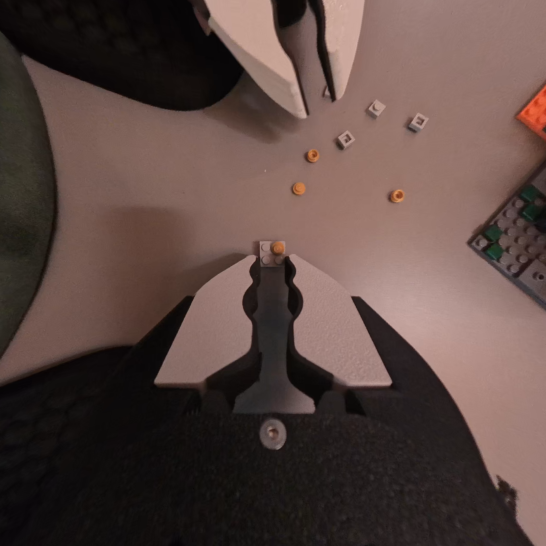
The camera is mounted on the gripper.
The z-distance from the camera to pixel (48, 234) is 15.9 cm.
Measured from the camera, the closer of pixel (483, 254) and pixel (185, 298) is pixel (185, 298).
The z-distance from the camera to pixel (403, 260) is 15.0 cm.
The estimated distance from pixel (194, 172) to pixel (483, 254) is 19.7 cm.
